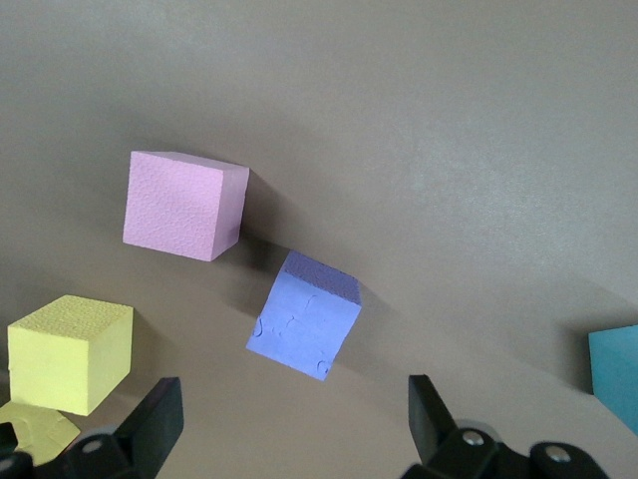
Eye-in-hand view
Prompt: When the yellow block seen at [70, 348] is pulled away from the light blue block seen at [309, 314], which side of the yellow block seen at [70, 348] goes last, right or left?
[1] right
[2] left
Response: 1

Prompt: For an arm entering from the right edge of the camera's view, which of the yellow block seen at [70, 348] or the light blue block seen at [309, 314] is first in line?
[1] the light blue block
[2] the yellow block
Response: 1

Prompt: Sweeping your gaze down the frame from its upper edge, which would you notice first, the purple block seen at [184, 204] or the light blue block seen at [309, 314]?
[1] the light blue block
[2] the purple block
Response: 2

